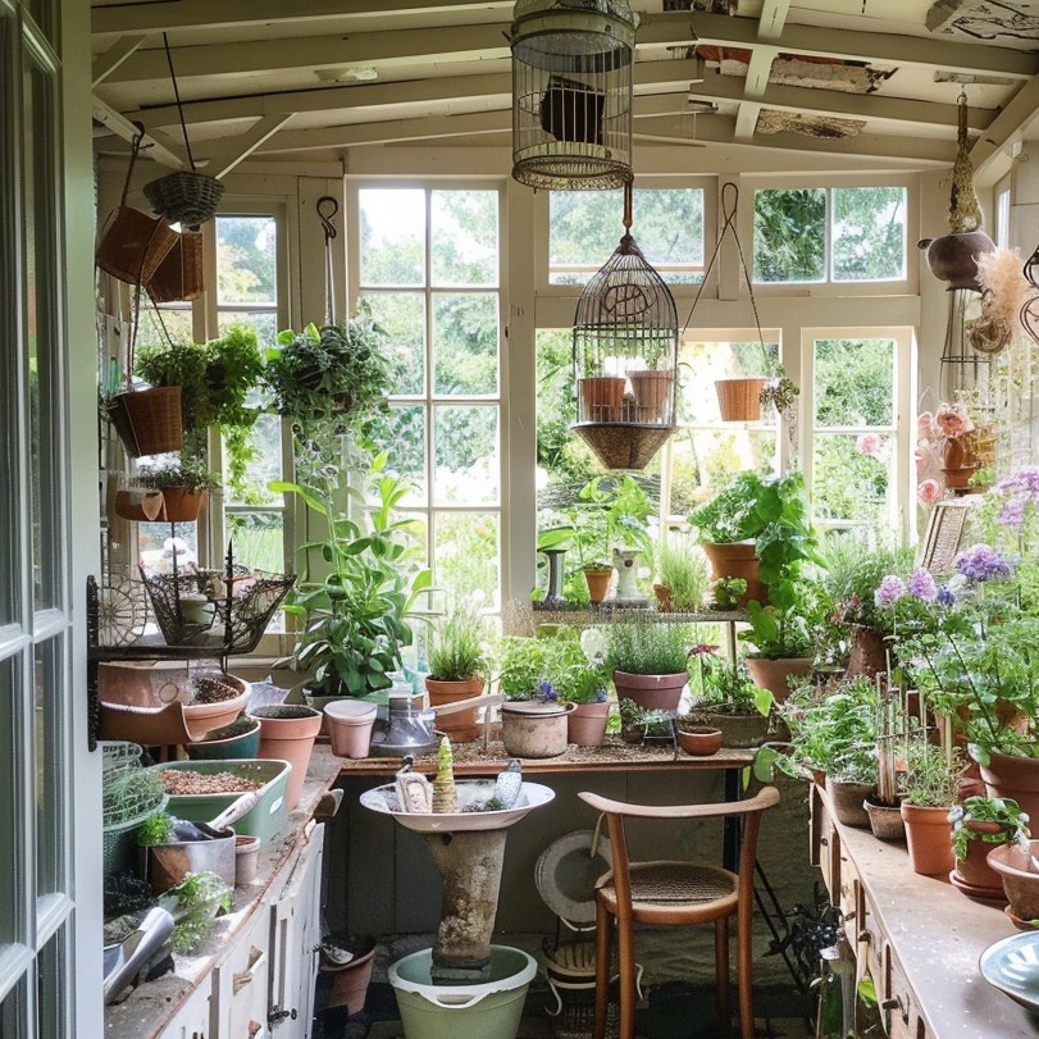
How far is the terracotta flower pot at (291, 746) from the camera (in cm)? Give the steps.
Edge pixels: (283, 704), (294, 810)
Real size ≈ 31.6 cm
Size in the image = sqrt((294 - 283)^2 + (810 - 704)^2) = 107 px
Focal length ≈ 1350 px
Distance = focal length * real size / size in the image = 1350 * 31.6 / 107 = 398.7 cm
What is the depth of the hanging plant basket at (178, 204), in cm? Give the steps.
Edge pixels: (142, 193), (224, 193)
Real size ≈ 24.2 cm
Size in the image = 224 - 142 = 82 px
Distance = focal length * real size / size in the image = 1350 * 24.2 / 82 = 398.4 cm
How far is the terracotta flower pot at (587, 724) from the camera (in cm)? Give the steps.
Edge pixels: (589, 702), (589, 747)
Real size ≈ 16.0 cm
Size in the image = 747 - 702 = 45 px
Distance = focal length * real size / size in the image = 1350 * 16.0 / 45 = 480.0 cm
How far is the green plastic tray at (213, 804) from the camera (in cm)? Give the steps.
Edge pixels: (152, 767), (289, 775)
Real size ≈ 33.7 cm
Size in the image = sqrt((289 - 152)^2 + (775 - 767)^2) = 137 px
Distance = focal length * real size / size in the image = 1350 * 33.7 / 137 = 332.1 cm
